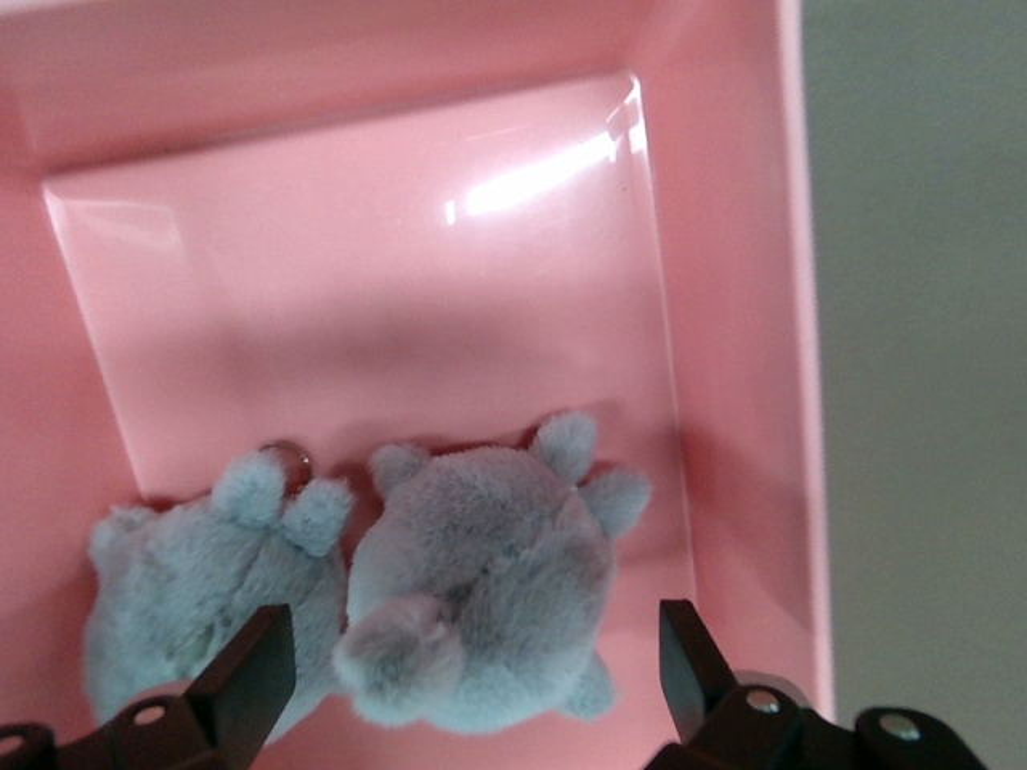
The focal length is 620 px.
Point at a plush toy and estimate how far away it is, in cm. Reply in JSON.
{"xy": [483, 568], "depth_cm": 19.4}
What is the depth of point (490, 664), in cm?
18.7
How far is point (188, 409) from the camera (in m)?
0.244
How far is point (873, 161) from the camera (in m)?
0.216
